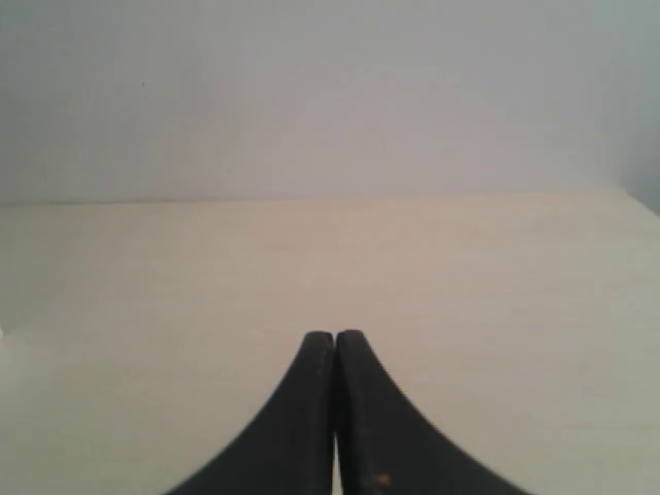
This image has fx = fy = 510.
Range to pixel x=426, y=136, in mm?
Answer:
678 mm
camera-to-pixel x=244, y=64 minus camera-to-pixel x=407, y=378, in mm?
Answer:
218 mm
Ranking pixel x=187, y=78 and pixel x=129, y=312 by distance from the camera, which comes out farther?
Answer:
Pixel x=187, y=78
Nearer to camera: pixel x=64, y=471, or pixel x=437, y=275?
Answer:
Pixel x=64, y=471
